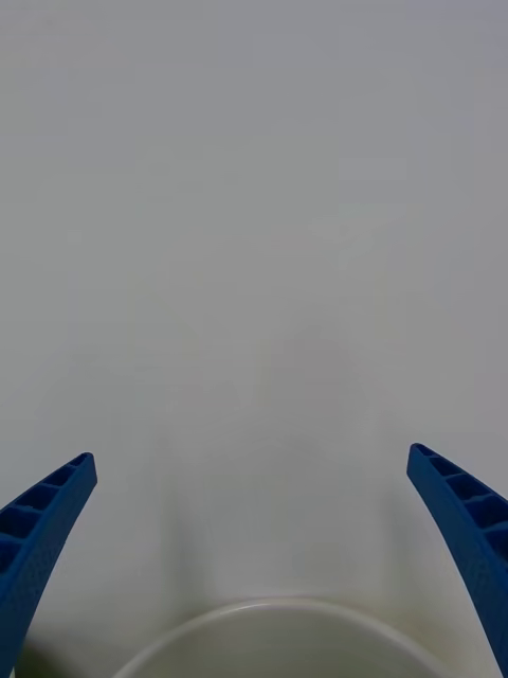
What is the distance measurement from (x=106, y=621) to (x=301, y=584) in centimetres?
11.4

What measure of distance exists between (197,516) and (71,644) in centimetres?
11.0

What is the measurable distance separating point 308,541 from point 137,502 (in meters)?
0.098

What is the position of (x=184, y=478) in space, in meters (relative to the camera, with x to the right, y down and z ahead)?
(-0.038, 0.077, 0.230)

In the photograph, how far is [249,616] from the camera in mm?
228

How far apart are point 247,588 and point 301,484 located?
0.066m

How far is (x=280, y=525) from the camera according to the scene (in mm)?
227

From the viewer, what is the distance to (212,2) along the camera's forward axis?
9.19 inches

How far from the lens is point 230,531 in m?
0.229

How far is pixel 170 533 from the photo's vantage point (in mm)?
231

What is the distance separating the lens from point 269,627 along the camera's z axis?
0.228m

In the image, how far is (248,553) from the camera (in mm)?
229

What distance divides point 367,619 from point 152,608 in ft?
0.392

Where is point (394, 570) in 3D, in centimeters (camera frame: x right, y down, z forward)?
(7.7, 12.6, 22.5)

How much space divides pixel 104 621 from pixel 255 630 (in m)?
0.087

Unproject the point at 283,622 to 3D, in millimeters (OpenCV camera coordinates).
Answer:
(17, 156, 227)

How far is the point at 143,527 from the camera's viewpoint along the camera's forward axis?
0.232 meters

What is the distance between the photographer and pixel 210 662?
0.228 meters
